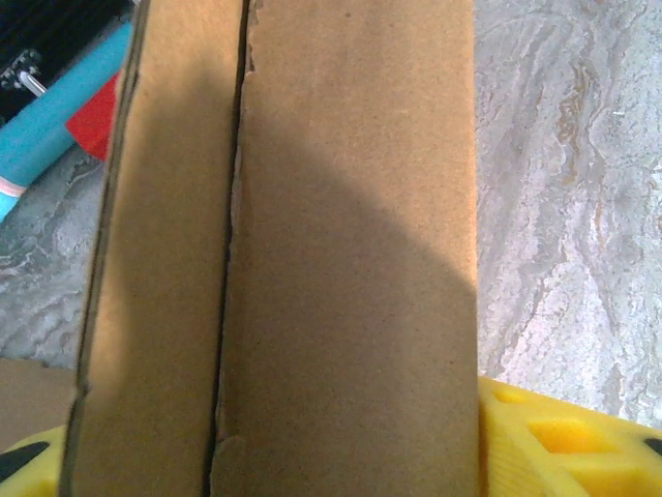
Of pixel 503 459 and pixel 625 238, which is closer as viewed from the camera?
pixel 503 459

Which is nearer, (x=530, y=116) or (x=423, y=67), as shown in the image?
(x=423, y=67)

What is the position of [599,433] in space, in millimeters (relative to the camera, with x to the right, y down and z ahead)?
(44, 30, 66)

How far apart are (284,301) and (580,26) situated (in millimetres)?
275

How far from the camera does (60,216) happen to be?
288 mm

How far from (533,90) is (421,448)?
24.1cm

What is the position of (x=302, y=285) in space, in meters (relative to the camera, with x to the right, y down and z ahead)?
(-0.006, 0.007, 0.075)

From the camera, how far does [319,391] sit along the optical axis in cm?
7.2

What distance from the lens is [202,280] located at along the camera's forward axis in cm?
6.8

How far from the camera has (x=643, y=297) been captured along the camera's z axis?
0.212 m

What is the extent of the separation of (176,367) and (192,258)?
0.017 m

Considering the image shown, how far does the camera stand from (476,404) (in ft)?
0.235

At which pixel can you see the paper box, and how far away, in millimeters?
[341, 259], 74 millimeters

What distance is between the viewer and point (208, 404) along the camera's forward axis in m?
0.071

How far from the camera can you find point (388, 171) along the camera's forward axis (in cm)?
7.5

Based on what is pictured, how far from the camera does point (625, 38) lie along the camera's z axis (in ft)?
0.785

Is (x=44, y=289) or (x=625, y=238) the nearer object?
(x=625, y=238)
